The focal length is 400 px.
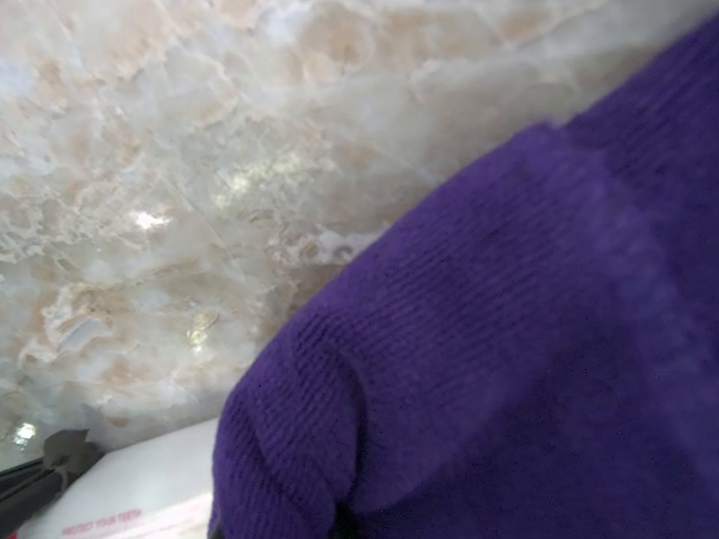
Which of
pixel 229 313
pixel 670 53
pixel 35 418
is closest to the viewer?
pixel 670 53

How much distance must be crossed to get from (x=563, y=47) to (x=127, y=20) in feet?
0.254

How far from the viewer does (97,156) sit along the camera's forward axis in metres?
0.083

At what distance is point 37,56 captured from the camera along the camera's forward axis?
7.5cm

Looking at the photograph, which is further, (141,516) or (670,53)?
(141,516)

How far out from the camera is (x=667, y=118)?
2.83 inches

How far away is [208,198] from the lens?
8.6 cm

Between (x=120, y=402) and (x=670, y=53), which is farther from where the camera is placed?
(x=120, y=402)

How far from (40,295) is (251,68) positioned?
8.5 centimetres

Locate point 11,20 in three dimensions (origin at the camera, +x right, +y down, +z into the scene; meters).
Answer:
(-0.070, -0.047, 0.072)

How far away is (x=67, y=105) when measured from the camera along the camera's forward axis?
0.258 feet

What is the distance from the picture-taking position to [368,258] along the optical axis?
0.080 metres

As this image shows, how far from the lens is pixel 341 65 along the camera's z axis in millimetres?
74

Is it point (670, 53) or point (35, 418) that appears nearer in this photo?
point (670, 53)

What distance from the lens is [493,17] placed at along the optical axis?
7.0 centimetres

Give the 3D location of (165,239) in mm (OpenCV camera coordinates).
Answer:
(-47, -7, 91)

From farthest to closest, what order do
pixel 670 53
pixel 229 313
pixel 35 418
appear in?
pixel 35 418 → pixel 229 313 → pixel 670 53

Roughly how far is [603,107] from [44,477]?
0.158 metres

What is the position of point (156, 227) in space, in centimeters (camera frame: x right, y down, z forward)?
(-4.9, -0.9, 8.9)

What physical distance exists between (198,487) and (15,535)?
0.067 m

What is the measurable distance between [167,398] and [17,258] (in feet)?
0.180

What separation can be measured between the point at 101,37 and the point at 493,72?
0.074m

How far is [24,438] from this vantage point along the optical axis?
0.128 m
